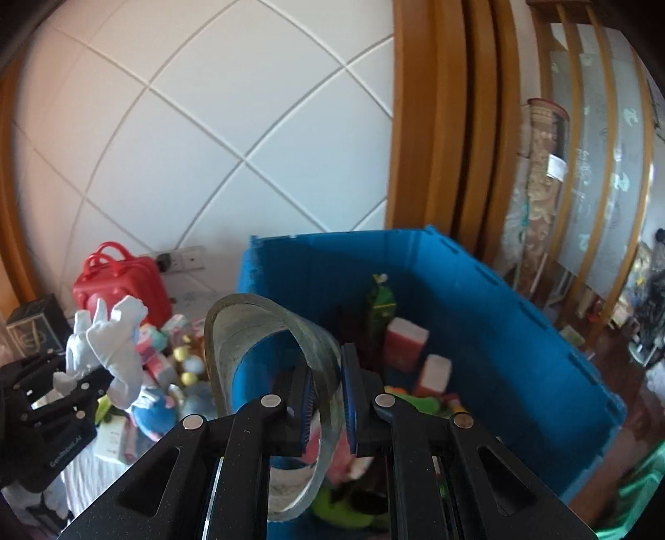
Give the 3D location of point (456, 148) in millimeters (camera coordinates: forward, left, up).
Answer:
(605, -373, 388)

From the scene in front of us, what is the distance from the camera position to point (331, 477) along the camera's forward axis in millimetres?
231

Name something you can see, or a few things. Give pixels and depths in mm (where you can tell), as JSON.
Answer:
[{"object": "large clear tape roll", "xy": [266, 344]}, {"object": "crate", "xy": [519, 323], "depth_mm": 302}, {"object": "red-and-white box", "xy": [405, 340], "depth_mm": 509}, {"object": "green carton", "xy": [380, 307], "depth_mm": 533}, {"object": "glove", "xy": [112, 353]}]

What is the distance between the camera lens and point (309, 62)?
549mm

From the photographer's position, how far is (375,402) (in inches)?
2.90

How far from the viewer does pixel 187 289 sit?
0.781 meters

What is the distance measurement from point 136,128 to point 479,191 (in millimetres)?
1061

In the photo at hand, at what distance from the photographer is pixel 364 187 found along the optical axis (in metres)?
0.823

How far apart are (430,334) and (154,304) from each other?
26.34 inches

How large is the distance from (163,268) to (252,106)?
57.0 cm

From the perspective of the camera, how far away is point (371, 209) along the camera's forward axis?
34.32 inches

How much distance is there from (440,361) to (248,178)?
0.687 m

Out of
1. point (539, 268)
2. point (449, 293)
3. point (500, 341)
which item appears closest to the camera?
point (500, 341)

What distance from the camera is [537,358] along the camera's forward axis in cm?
26.8

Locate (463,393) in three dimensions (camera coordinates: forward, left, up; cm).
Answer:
(41.0, -26.1, -21.6)

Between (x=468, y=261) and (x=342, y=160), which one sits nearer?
(x=468, y=261)

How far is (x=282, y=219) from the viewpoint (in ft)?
2.604

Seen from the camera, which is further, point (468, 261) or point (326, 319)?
point (326, 319)
